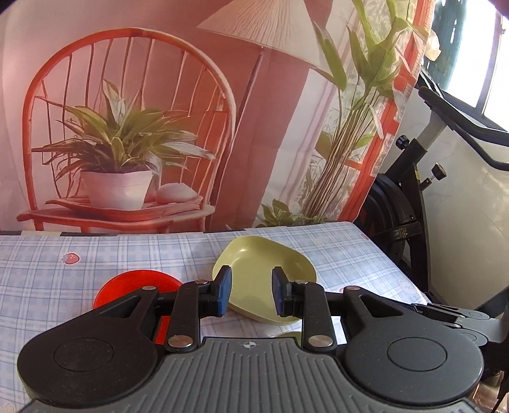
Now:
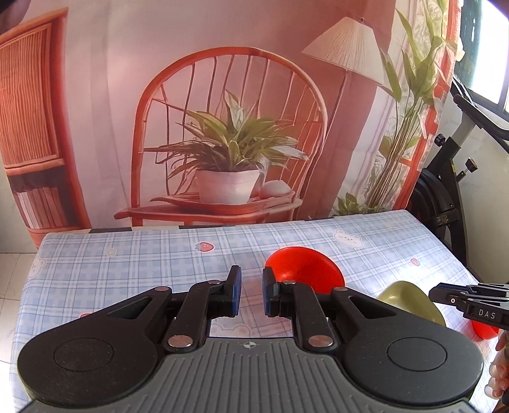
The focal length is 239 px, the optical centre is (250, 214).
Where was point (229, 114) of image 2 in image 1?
[109, 107]
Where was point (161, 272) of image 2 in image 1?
[26, 282]
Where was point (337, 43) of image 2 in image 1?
[248, 14]
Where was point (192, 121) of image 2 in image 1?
[72, 118]
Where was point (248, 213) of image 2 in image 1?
[146, 220]
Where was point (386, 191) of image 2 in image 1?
[328, 199]
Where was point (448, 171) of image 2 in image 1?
[411, 177]
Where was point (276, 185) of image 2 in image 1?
[176, 188]
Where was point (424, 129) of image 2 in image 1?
[379, 127]
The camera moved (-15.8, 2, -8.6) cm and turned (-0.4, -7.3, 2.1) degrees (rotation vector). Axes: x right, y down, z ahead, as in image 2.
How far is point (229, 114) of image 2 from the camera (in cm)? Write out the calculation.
In image 1: (109, 107)
Lens distortion: too large to triangulate
Depth ~ 42.6 cm
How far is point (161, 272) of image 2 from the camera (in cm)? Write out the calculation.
In image 1: (26, 282)
Lens distortion: too large to triangulate
Depth ~ 34.8 cm
